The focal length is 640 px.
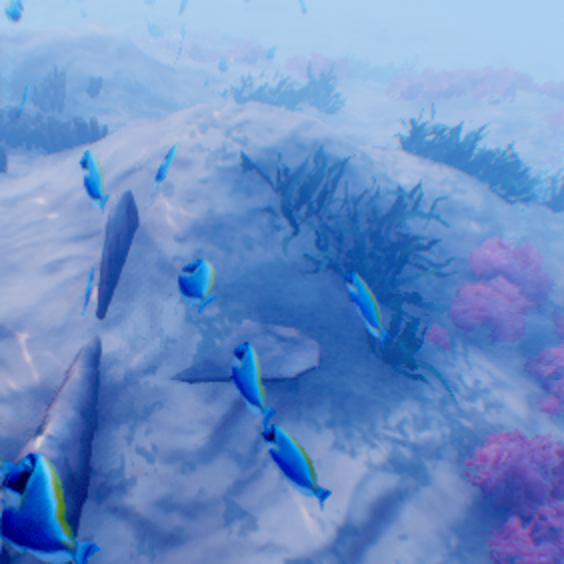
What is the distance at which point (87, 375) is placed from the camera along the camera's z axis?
6.98 m

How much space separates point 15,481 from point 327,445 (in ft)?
15.8

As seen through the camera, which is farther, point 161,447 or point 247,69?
point 247,69

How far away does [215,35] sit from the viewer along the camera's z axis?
35640 millimetres

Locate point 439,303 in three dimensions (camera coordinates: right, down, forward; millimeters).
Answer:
(2221, 386, 10240)

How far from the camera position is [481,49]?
56.4 m

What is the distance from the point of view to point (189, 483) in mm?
6606

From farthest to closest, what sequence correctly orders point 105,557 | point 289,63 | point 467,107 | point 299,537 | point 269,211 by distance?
point 289,63 → point 467,107 → point 269,211 → point 299,537 → point 105,557

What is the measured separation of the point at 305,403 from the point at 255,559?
2051 millimetres

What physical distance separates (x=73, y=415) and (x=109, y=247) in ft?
7.29

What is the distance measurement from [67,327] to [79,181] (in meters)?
3.69

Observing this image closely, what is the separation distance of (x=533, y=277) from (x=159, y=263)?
6107 millimetres

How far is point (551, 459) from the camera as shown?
7842 mm

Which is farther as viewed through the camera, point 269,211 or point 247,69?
point 247,69

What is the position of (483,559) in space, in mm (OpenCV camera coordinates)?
(2115, 3014, 7124)

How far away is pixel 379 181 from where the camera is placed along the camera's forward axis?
11605 mm

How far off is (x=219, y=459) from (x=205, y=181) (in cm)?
460

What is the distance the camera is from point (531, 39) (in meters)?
71.7

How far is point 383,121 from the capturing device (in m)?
22.4

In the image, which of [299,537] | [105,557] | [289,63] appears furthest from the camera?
[289,63]

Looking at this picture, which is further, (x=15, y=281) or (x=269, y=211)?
(x=269, y=211)

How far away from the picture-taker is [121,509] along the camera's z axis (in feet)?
20.5

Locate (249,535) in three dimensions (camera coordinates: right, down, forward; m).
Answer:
(-0.34, 2.62, 6.40)
